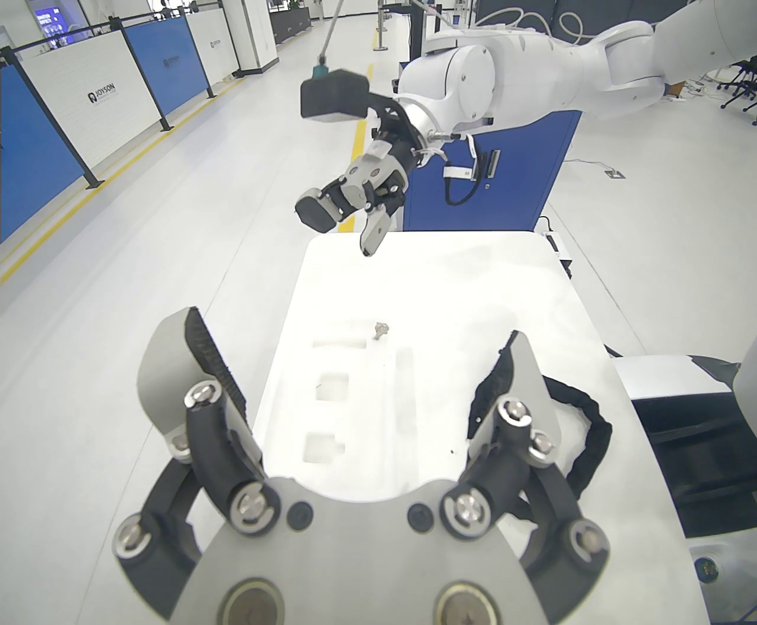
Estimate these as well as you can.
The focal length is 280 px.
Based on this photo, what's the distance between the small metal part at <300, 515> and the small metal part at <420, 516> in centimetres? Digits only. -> 2.7
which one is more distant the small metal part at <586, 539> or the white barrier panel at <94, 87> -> white barrier panel
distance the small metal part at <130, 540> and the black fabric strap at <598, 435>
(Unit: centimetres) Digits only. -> 51.4
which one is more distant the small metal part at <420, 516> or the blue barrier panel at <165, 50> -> blue barrier panel
